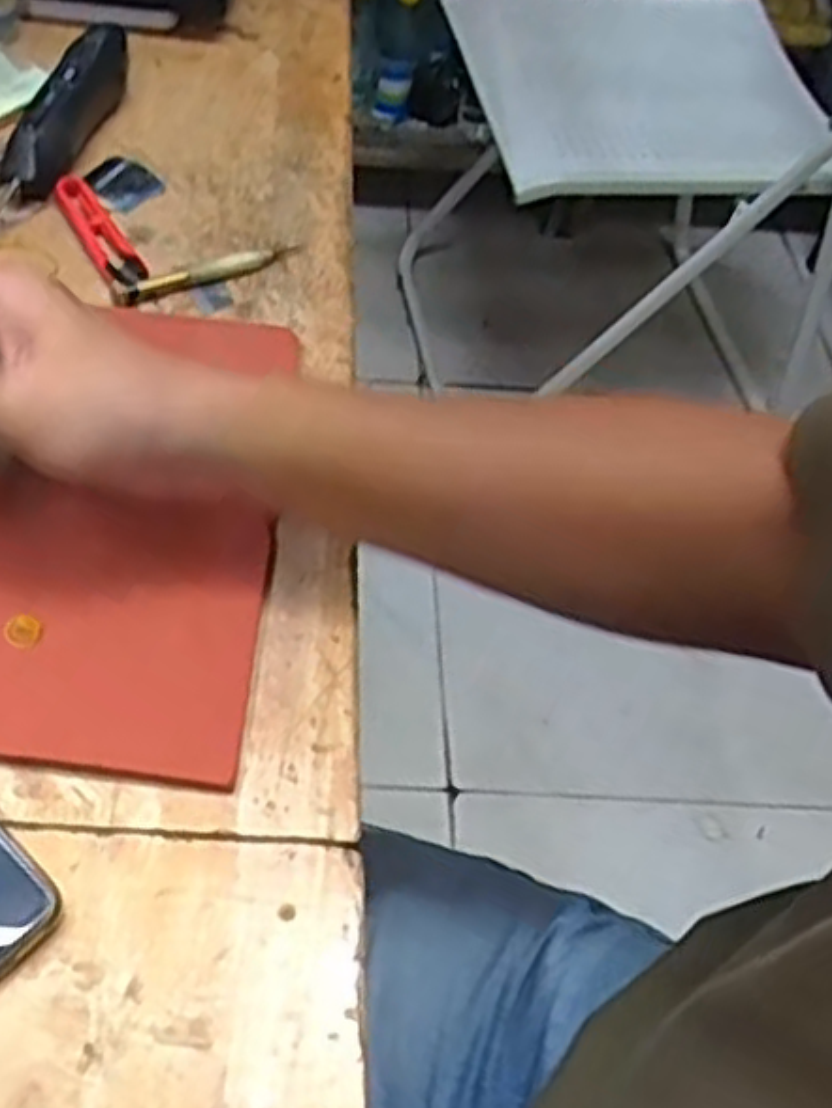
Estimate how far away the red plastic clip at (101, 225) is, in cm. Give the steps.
Opposite edges: (60, 179), (134, 287)
Actual size ≈ 7.0 cm
Size in pixels = √((134 − 60)² + (287 − 179)²) = 131 px
Focal length ≈ 1140 px
Distance from the camera = focal length × actual size / size in pixels = 1140 × 7.0 / 131 = 60.9 cm
